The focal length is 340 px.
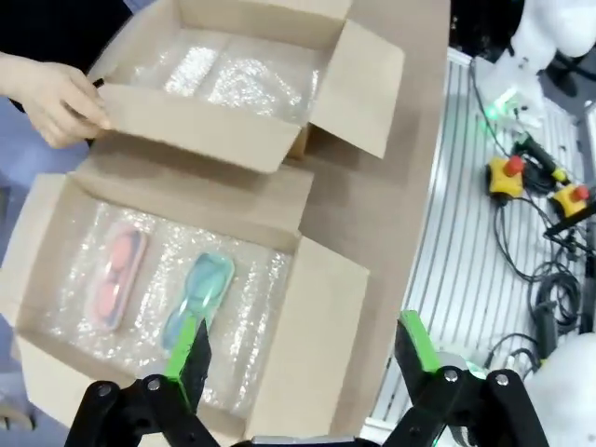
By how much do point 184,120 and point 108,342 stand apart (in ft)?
1.13

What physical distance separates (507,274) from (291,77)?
2.008 ft

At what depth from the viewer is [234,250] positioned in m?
0.49

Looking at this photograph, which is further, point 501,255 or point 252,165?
point 501,255

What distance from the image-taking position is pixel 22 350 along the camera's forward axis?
0.34 meters

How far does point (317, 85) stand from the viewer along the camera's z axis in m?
0.58

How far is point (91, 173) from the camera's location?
0.44m

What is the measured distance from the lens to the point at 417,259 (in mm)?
648

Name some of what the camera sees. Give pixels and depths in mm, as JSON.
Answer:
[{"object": "pink-framed case", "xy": [117, 275], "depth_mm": 466}, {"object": "teal-green-framed case", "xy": [197, 296], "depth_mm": 434}]

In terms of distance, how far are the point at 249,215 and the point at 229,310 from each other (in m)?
0.14

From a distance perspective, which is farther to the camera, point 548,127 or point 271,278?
point 548,127

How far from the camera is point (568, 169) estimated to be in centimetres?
74.5

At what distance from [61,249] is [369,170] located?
19.83 inches

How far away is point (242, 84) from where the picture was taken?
1.882 ft

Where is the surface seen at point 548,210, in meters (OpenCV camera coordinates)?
(0.647, -0.045, 0.700)

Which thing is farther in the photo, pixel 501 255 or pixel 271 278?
pixel 501 255

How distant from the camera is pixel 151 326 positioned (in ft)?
1.47

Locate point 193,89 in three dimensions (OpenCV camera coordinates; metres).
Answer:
(-0.191, -0.254, 0.565)
